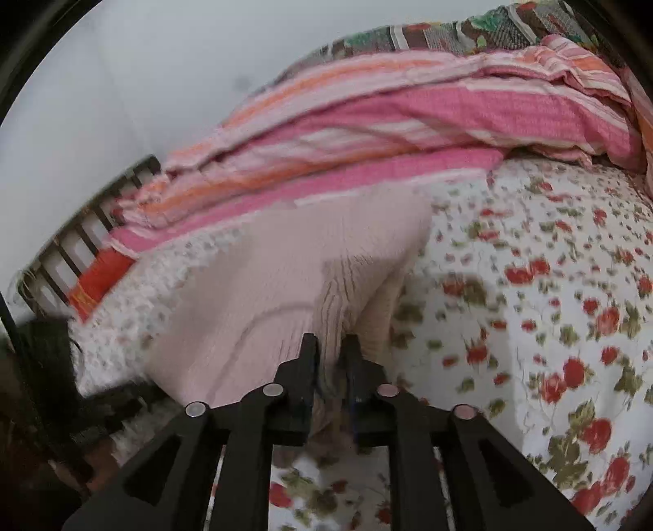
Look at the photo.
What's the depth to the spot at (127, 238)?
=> About 0.715 meters.
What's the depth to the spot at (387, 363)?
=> About 0.144 meters.
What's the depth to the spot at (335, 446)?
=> About 0.114 meters.
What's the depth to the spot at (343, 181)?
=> About 0.384 meters.
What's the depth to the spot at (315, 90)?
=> About 0.332 meters.
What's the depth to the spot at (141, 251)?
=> About 0.696 meters.
